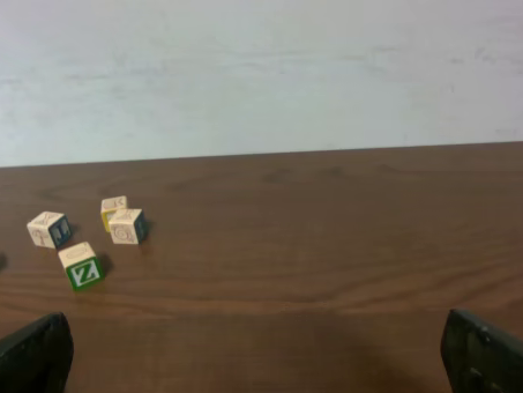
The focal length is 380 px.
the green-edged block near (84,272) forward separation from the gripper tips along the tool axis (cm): 23
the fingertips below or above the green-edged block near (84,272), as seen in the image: below
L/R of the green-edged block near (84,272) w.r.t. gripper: left
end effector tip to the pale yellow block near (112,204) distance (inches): 15
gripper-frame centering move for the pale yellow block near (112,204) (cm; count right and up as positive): [-16, -11]
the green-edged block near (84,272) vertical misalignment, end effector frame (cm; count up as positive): -14
